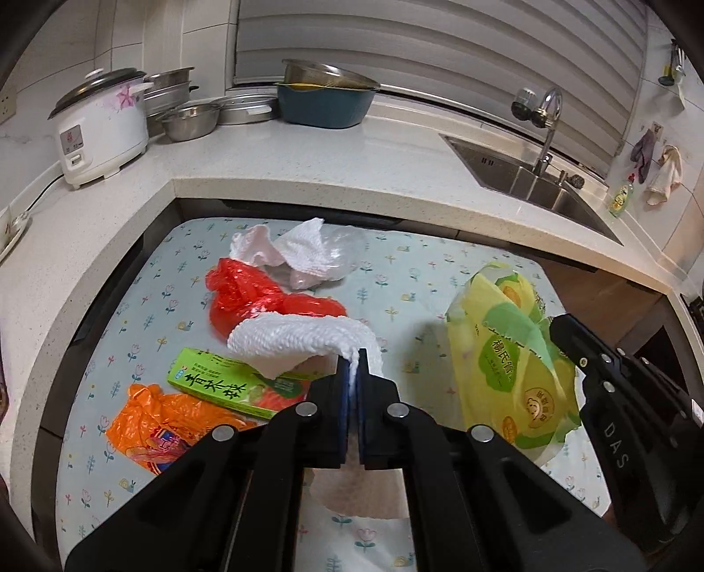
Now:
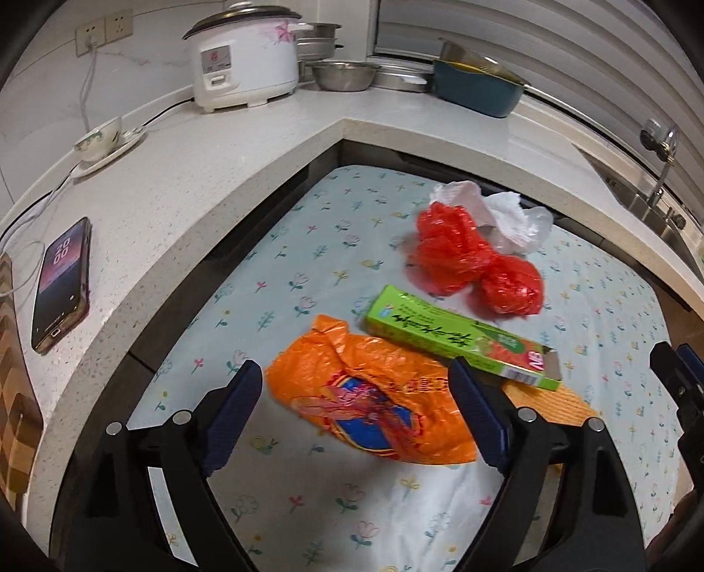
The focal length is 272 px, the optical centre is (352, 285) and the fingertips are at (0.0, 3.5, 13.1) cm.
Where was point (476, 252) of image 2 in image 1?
[252, 303]
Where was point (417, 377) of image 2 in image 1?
[207, 426]
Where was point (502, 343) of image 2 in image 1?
[277, 389]
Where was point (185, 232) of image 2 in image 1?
[49, 331]
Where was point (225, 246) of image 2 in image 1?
[83, 331]
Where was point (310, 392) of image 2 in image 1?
[139, 444]
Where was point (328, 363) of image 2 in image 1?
[147, 420]
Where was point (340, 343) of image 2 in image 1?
[148, 405]
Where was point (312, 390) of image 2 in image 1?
[140, 442]
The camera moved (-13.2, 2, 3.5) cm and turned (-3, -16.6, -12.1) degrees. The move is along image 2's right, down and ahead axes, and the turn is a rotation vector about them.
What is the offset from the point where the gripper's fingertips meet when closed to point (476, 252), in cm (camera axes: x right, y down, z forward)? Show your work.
In image 1: (252, 303)
Lens distortion: too large to triangulate
Estimated depth ~ 22.6 cm
Right of the camera ~ 11.1 cm
Down from the camera ~ -3.0 cm
From the fingertips = (right, down, depth) - fingertips = (11.1, -3.0, 22.6) - (0.0, 3.5, 13.1) = (11.1, -6.5, 9.5) cm
Would closing now pinch that exact spot? no
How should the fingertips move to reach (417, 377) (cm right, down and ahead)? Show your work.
In image 1: (207, 426)
Lens distortion: too large to triangulate
Estimated depth ~ 18.3 cm
Right of the camera ~ 4.6 cm
Down from the camera ~ 6.6 cm
From the fingertips = (right, down, depth) - fingertips = (4.6, 6.6, 18.3) - (0.0, 3.5, 13.1) = (4.6, 3.1, 5.2) cm
Would closing now pinch that exact spot? no
